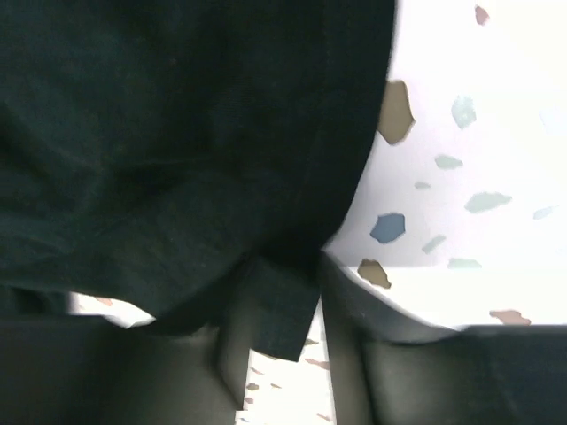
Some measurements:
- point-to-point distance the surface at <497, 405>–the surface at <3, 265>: 9.3 inches
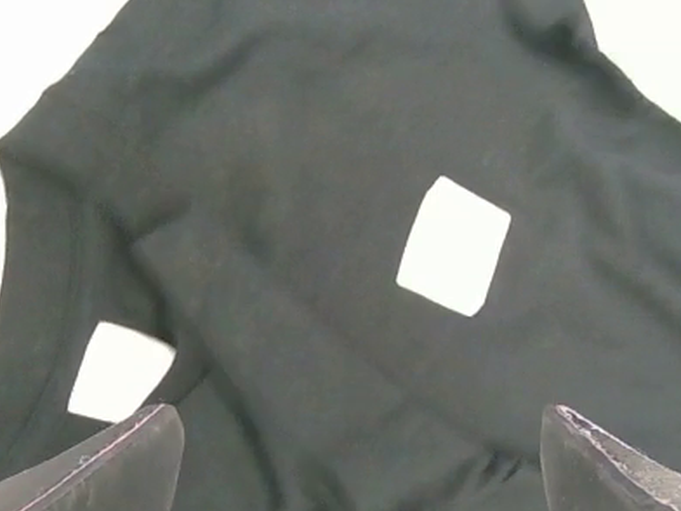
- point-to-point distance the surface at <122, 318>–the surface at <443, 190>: 6.2 inches
